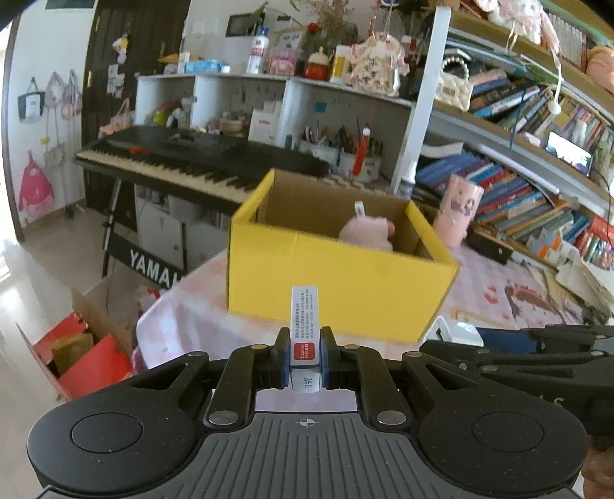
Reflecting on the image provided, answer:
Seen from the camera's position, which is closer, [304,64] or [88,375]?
[88,375]

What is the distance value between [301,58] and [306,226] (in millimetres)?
620

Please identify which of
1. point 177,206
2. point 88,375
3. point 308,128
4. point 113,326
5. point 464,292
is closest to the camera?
point 464,292

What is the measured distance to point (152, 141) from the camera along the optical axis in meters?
0.826

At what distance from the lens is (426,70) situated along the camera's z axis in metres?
0.548

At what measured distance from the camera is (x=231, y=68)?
865 millimetres

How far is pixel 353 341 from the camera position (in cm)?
31.8

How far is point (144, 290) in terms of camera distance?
44.86 inches

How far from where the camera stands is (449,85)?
559 mm

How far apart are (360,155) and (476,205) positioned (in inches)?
13.36

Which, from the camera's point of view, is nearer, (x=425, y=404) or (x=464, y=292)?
(x=425, y=404)

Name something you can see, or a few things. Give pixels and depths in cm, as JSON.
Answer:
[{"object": "pink plush toy", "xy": [368, 232], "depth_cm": 36.6}, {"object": "keyboard piano", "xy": [192, 161], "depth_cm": 72.7}, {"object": "open yellow cardboard box", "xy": [338, 280], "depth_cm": 28.5}]

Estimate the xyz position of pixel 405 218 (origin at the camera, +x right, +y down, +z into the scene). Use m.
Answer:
(0.158, -0.075, 0.449)

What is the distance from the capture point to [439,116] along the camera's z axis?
697mm

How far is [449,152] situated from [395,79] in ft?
0.791

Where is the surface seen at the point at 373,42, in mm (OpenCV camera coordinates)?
(166, -568, 557)

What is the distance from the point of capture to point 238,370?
3.18 inches

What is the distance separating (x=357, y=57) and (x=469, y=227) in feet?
1.750
